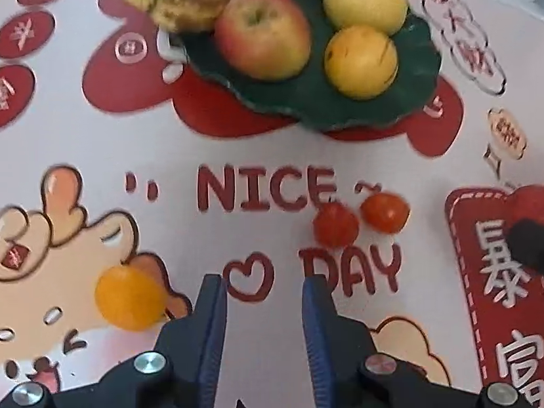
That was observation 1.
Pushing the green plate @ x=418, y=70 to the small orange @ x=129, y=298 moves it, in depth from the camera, closer
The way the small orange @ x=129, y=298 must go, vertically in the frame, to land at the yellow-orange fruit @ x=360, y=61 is up.
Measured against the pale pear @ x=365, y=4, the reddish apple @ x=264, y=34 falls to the left in the image.
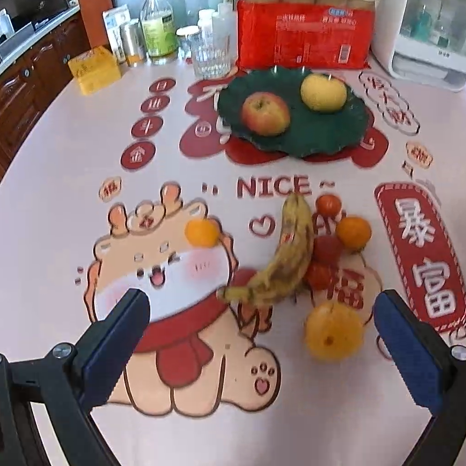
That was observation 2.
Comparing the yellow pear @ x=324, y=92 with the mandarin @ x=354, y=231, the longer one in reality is the yellow pear.
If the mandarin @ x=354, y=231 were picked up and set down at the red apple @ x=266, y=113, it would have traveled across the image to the left.
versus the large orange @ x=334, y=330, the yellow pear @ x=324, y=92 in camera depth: farther
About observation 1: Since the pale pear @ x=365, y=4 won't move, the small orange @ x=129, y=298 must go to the right in the image to meet it.
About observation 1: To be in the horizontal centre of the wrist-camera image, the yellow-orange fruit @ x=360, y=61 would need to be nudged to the left.
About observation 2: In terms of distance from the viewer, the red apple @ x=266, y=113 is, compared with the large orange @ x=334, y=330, farther.
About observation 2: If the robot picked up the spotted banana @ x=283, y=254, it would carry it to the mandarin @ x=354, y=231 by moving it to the right in the frame.
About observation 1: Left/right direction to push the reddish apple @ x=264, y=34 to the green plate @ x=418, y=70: right.
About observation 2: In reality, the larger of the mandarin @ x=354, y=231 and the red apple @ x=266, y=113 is the red apple.
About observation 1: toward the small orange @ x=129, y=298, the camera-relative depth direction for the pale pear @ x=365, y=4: closer
